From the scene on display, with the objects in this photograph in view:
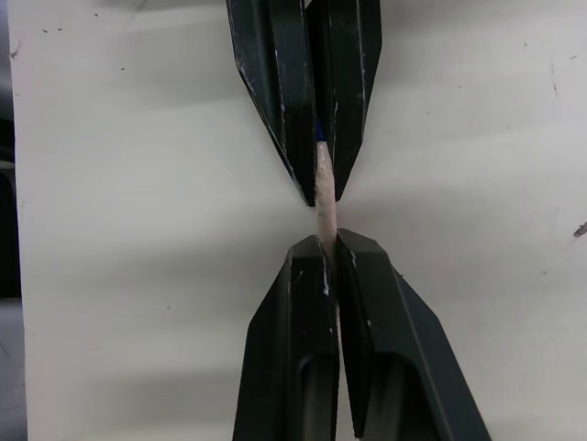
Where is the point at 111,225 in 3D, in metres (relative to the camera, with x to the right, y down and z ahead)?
(-0.053, 0.002, 0.103)

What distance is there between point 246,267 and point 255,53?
56 millimetres

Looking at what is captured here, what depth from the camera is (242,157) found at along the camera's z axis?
107 millimetres

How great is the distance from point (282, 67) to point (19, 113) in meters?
0.09

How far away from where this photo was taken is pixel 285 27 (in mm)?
76

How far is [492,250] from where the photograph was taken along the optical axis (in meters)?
0.11

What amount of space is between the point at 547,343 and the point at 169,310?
0.361ft

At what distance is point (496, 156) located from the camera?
11.0 centimetres

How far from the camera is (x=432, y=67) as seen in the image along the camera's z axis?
112 millimetres

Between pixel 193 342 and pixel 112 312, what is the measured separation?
25mm

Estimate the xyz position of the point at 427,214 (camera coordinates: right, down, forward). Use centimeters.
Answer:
(4.0, -0.1, 10.6)

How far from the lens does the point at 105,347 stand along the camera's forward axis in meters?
0.10

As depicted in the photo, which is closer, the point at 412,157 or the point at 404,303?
the point at 404,303

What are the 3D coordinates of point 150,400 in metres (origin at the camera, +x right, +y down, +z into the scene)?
(-0.040, 0.051, 0.100)

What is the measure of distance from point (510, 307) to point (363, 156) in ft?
0.20

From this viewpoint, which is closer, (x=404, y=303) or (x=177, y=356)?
(x=404, y=303)

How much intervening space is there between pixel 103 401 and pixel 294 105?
9.5 centimetres

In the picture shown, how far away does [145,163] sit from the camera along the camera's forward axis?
0.11m

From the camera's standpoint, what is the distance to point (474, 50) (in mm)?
114

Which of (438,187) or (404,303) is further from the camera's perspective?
(438,187)

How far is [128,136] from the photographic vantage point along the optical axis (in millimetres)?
106
